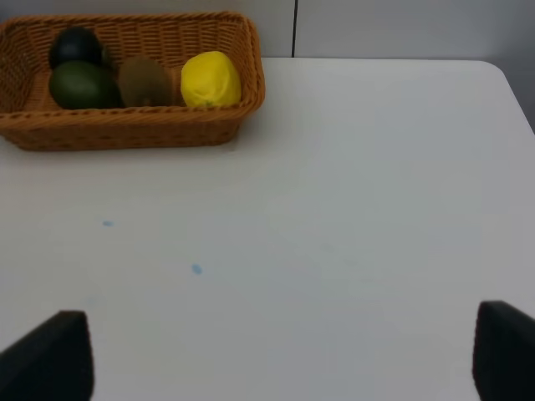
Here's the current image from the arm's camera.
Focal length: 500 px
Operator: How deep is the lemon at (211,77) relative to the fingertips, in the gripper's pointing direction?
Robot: About 0.375 m.
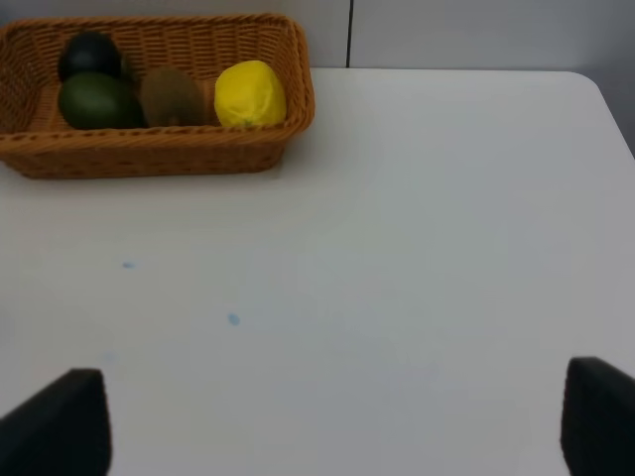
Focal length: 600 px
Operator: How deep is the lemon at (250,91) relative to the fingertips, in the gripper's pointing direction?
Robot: About 0.375 m.
